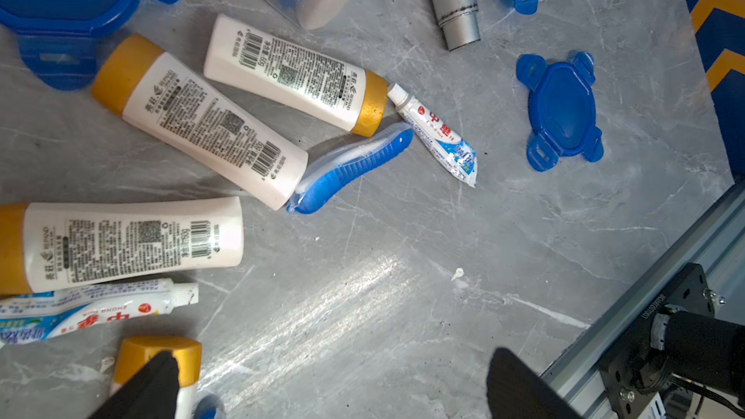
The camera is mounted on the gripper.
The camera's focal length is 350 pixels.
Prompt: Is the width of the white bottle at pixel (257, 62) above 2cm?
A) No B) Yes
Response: B

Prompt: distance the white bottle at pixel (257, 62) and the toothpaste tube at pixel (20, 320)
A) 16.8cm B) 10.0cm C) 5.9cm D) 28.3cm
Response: A

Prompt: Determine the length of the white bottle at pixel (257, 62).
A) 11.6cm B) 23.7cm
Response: A

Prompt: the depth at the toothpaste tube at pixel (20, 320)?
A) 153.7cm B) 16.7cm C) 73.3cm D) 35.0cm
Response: B

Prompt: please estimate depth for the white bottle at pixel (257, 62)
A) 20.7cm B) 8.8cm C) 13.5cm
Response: A

